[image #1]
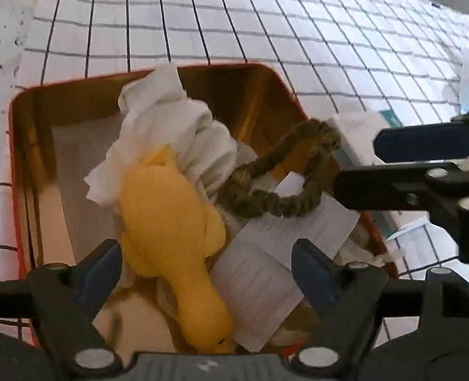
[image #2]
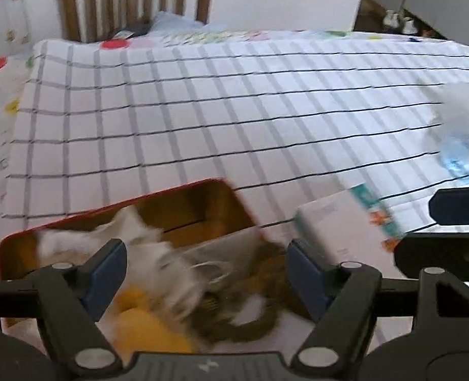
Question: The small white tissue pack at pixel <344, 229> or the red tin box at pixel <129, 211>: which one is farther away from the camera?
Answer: Farther: the small white tissue pack

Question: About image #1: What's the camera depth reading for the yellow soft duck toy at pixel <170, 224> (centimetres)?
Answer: Its depth is about 18.4 centimeters.

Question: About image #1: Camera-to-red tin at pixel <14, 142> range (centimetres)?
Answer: Somewhere near 18.3 centimeters.

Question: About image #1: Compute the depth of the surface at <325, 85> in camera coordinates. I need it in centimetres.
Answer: The camera is 37.6 centimeters from the surface at <325, 85>.

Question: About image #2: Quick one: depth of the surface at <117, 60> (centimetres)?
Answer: Close to 49.1 centimeters.

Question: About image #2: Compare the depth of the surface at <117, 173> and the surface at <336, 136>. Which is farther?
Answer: The surface at <336, 136> lies farther out.

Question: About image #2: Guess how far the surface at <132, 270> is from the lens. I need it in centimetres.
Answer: Around 23.2 centimeters.

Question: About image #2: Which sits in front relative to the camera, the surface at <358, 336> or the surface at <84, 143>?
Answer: Pretty sure it's the surface at <358, 336>.

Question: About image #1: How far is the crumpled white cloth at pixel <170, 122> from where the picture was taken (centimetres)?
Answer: It's roughly 20.9 centimeters from the lens.

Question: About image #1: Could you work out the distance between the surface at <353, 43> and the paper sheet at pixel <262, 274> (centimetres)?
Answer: I'd say 36.7 centimeters.

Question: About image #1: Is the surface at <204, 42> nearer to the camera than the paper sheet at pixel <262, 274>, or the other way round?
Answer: The paper sheet at pixel <262, 274> is nearer the lens.

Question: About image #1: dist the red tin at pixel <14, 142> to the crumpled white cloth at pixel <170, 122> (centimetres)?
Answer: The distance is about 8.9 centimeters.

